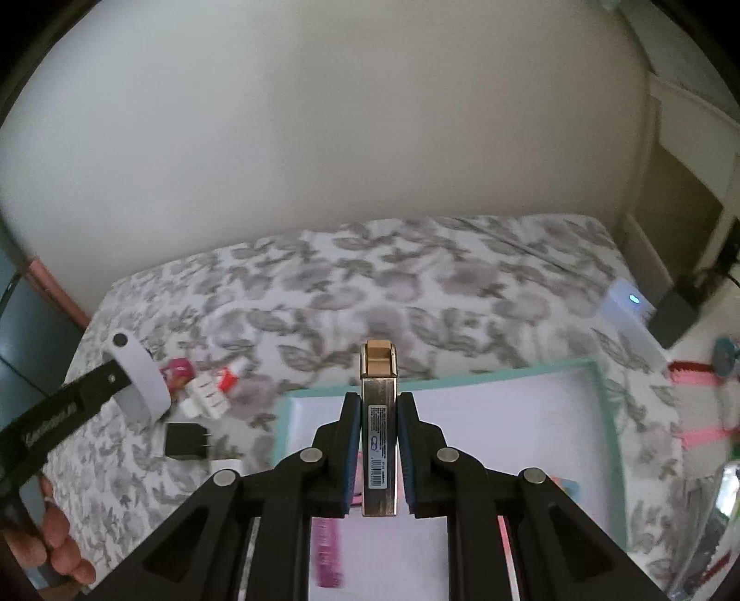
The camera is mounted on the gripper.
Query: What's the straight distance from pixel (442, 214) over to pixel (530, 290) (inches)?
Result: 8.4in
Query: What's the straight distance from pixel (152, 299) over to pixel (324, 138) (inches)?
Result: 19.0in
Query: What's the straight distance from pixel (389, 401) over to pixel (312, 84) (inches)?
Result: 16.6in
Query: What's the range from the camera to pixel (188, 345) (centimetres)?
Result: Around 35.8cm.
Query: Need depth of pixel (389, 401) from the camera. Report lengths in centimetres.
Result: About 11.7cm from the camera.
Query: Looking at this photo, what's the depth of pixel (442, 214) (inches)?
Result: Somewhere near 17.1in.
